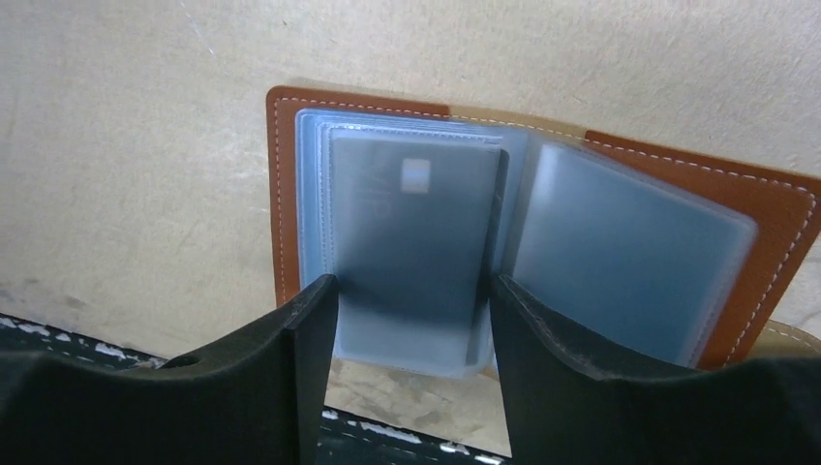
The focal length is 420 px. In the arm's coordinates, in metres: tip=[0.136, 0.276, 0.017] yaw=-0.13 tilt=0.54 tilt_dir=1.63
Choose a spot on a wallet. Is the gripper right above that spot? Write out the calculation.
Wallet: pixel (435, 196)
Where the gripper would land: (415, 277)
Error right in the image ~ 0.007 m
Error up in the image ~ 0.030 m
Image right, in the arm's axes = (cos(yaw), sin(yaw)) = (cos(-0.13), sin(-0.13)) = (0.992, -0.130)
Image up, in the arm's axes = (-sin(yaw), cos(yaw)) = (0.130, 0.992)
Move = error right * image right + error up * image up = 0.007 * (0.992, -0.130) + 0.030 * (0.130, 0.992) = (0.011, 0.029) m
Target = tip + move = (0.136, 0.276) + (0.011, 0.029) = (0.147, 0.305) m
Length of the move = sqrt(0.011**2 + 0.029**2) = 0.031 m
Lined up (within 0.02 m)? 0.031 >= 0.02, so no
